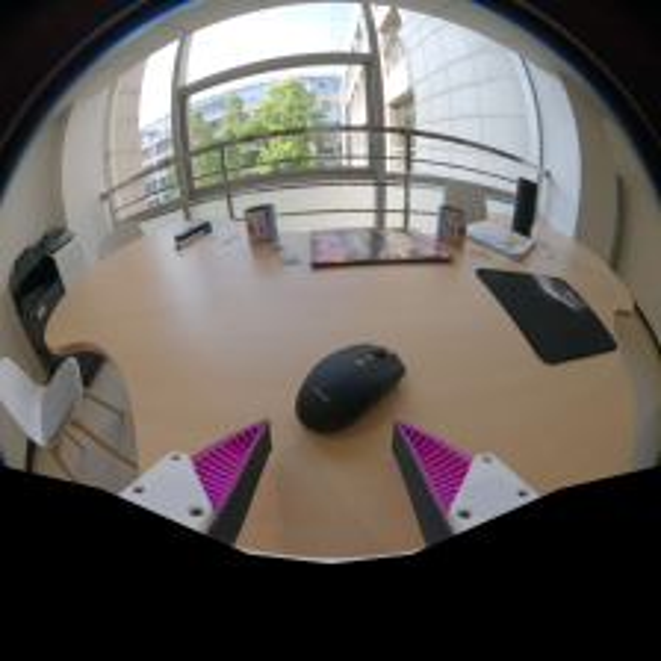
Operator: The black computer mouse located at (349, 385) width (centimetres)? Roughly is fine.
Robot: 5
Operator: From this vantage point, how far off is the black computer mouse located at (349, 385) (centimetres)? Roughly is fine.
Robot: 20
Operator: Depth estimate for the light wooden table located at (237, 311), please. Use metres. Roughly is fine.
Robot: 0.35
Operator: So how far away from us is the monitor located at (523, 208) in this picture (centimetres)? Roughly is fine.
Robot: 60
